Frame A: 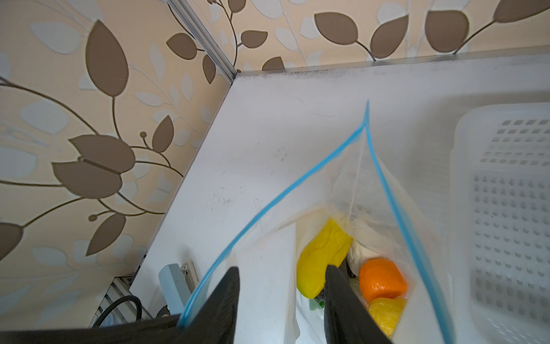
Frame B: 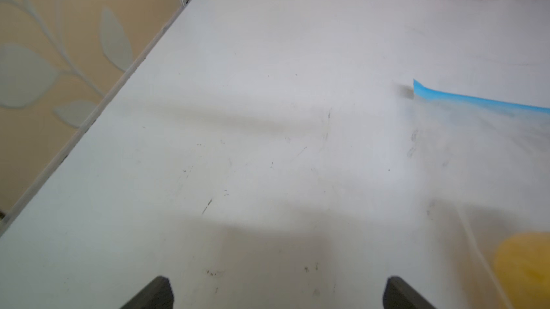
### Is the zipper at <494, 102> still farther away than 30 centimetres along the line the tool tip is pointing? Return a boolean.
false

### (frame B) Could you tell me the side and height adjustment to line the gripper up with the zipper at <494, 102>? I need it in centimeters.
right 20, then up 5

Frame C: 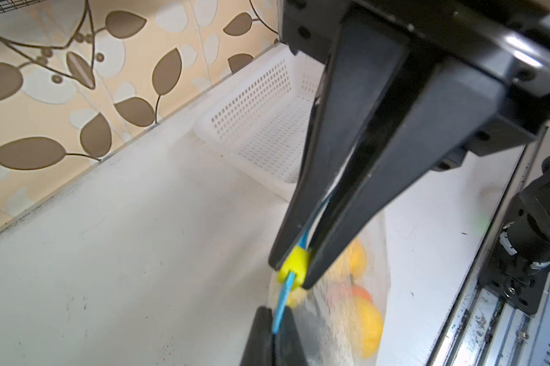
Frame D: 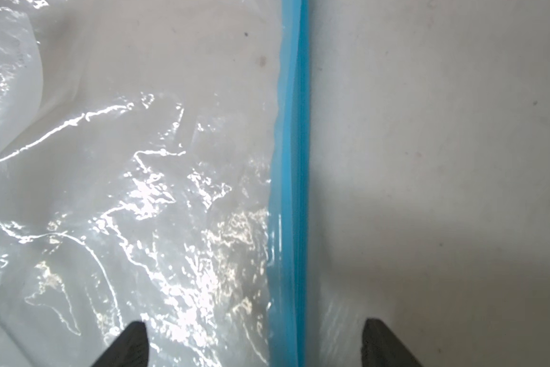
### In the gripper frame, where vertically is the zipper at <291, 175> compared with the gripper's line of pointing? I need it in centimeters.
up 3

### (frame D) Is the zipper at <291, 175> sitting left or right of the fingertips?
right

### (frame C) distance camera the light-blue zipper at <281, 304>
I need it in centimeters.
9

